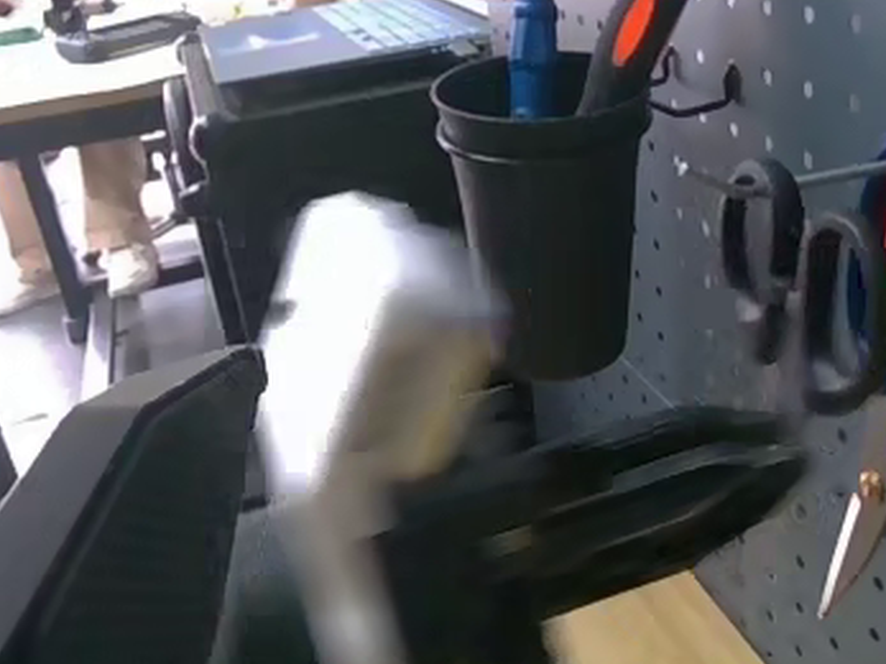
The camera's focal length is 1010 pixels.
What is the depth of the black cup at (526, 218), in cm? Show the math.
Physical size ≈ 6.5 cm
Edge pixels: (466, 226), (634, 205)
Size in pixels = √((634 − 466)² + (226 − 205)²) = 169 px
Distance from the camera = focal length × physical size ÷ size in pixels = 1010 × 6.5 ÷ 169 = 38.8 cm
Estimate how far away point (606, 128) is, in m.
0.366
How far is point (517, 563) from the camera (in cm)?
21.7
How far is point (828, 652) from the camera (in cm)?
40.1
